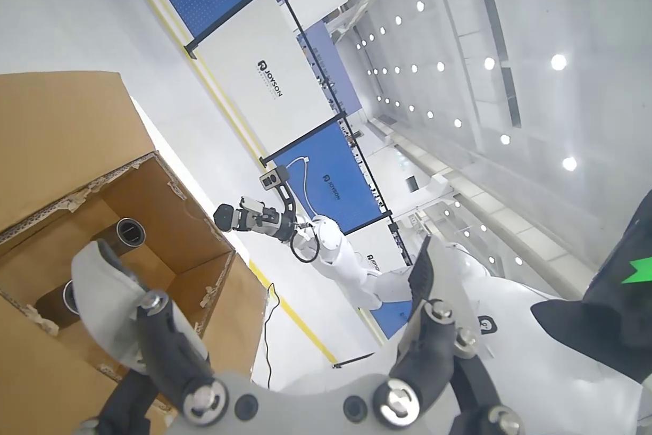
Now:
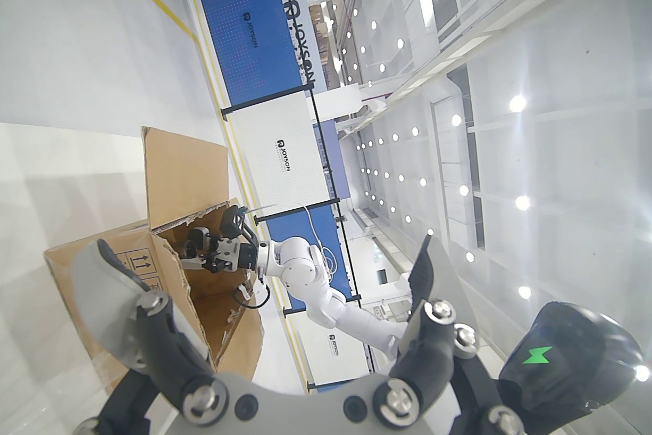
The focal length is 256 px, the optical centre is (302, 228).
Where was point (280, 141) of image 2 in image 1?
[261, 63]
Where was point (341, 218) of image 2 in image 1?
[353, 135]
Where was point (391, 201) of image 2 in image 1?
[408, 99]
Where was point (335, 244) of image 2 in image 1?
[352, 165]
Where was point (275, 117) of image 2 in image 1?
[246, 35]
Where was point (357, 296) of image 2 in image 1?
[387, 212]
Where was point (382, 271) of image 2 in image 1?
[411, 178]
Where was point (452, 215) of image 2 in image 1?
[480, 98]
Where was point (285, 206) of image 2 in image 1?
[288, 137]
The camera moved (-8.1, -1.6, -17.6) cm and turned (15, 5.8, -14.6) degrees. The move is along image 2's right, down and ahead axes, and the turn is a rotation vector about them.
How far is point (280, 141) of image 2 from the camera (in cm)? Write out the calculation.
In image 1: (261, 63)
Lens distortion: small
With the camera's turn undone = (261, 63) rotated by (-15, -5.8, 14.6) degrees = (271, 137)
Parallax in x = 271 − 280 = -9 px, too small to triangulate
Depth ≈ 314.5 cm
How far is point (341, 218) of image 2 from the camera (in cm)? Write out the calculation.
In image 1: (353, 135)
Lens distortion: small
With the camera's turn undone = (353, 135) rotated by (-15, -5.8, 14.6) degrees = (337, 217)
Parallax in x = 337 − 341 = -4 px, too small to triangulate
Depth ≈ 345.4 cm
